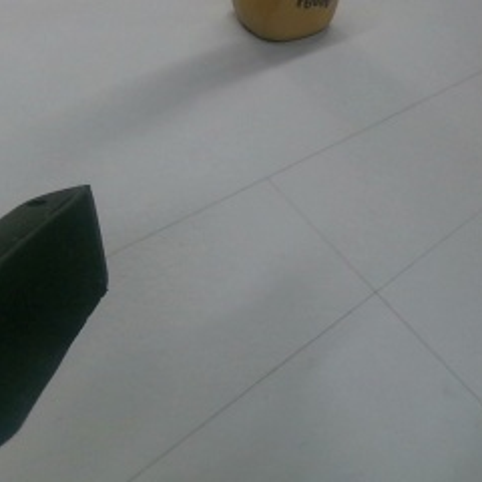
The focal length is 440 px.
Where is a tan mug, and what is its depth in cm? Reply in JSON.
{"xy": [280, 21], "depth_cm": 32.3}
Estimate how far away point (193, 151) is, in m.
0.26
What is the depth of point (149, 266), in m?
0.21
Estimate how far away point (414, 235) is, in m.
0.25
